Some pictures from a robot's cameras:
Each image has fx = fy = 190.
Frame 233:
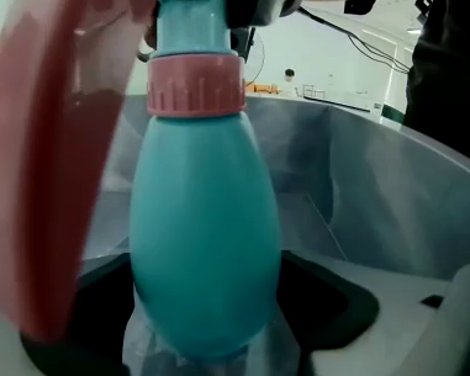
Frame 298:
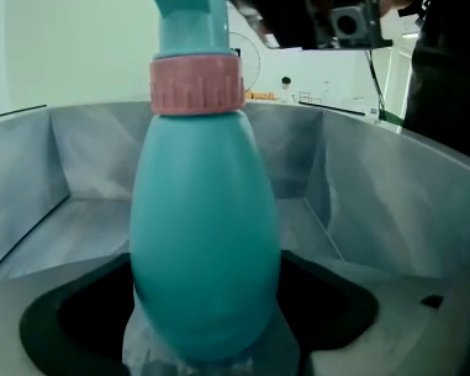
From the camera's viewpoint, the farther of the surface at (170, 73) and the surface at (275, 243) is the surface at (275, 243).
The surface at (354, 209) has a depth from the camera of 18cm.
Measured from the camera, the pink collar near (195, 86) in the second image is 5cm away.
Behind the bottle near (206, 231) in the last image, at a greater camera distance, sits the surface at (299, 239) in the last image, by 15cm.
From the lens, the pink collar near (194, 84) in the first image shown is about 4cm away.
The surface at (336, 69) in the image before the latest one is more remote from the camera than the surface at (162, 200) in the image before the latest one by 358cm.
